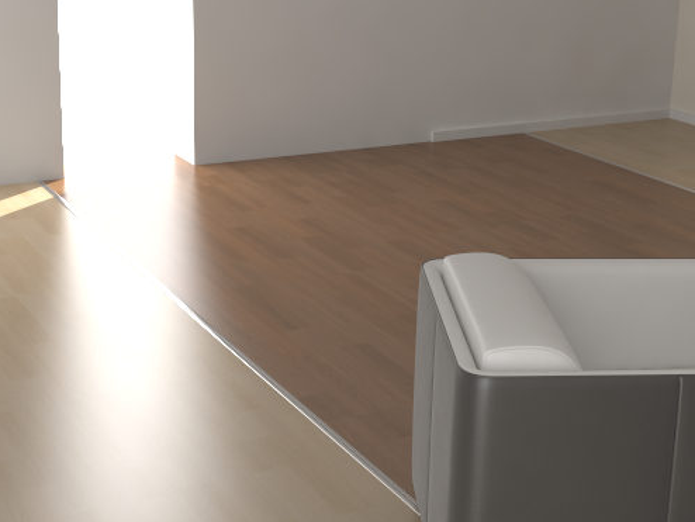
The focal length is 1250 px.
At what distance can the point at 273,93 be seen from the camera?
22.4ft

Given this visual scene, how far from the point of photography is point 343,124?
279 inches

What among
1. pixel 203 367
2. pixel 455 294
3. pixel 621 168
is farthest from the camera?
pixel 621 168

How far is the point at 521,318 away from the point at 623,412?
0.30 meters

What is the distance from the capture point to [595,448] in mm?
2545

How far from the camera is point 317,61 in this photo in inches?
272

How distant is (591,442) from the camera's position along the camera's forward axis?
2541mm

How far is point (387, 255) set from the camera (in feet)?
17.5

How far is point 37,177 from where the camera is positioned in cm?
635

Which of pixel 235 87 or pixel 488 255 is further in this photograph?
pixel 235 87

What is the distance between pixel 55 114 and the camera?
6292 mm

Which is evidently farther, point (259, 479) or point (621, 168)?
point (621, 168)

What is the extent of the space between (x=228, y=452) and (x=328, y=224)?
89.3 inches

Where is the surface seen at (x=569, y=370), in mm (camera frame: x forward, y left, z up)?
(2559, -455, -225)

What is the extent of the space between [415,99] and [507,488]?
194 inches

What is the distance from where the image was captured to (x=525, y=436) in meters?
2.53

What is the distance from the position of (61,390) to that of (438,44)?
393 centimetres

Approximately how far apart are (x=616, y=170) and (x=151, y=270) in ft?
9.59

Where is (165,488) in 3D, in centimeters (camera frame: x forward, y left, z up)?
(340, 48, -60)

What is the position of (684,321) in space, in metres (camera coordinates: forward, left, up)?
(3.24, -0.88, -0.16)

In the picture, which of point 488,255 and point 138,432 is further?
point 138,432

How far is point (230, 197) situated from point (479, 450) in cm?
376

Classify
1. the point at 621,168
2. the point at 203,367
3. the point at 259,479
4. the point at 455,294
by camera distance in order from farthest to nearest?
the point at 621,168 → the point at 203,367 → the point at 259,479 → the point at 455,294
